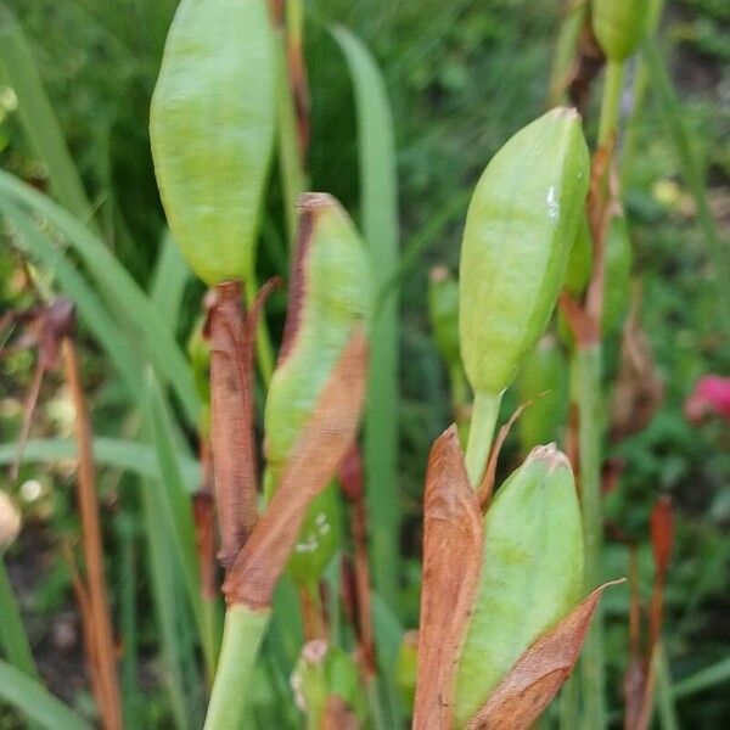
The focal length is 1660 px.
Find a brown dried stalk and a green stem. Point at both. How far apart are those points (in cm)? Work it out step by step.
Brown dried stalk: at (232, 414), depth ≈ 26.0 cm
Green stem: at (481, 436), depth ≈ 26.8 cm
Gap in the image plane ≈ 4.0 cm
Depth gap = 26.8 - 26.0 = 0.8 cm
Straight-line distance = sqrt(gap in the image plane^2 + depth gap^2) = sqrt(4.0^2 + 0.8^2) = 4.1 cm
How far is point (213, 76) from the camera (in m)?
0.26
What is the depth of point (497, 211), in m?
0.27
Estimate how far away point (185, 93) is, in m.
0.26
